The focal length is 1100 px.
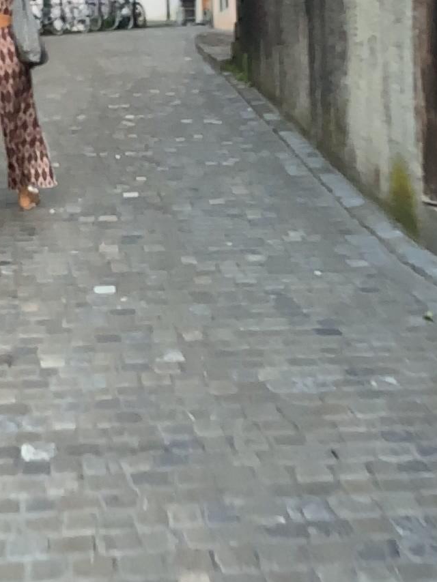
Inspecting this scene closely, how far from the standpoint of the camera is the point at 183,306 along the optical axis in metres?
4.39

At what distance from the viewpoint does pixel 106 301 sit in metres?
4.43

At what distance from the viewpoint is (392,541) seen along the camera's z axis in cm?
271

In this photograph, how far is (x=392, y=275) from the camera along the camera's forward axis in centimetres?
483

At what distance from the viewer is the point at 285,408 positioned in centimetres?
345

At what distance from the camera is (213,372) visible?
12.2 feet

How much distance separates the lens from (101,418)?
11.0 feet
